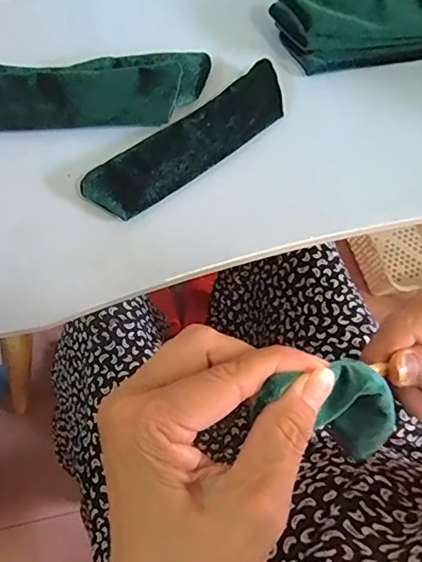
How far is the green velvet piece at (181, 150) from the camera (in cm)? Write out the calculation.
Endpoints: (91, 202), (278, 80)
Actual size ≈ 15.9 cm
Apparent size = √((278 − 91)² + (202 − 80)²) = 223 px
Focal length ≈ 500 px
Distance from the camera = focal length × actual size / apparent size = 500 × 15.9 / 223 = 35.7 cm
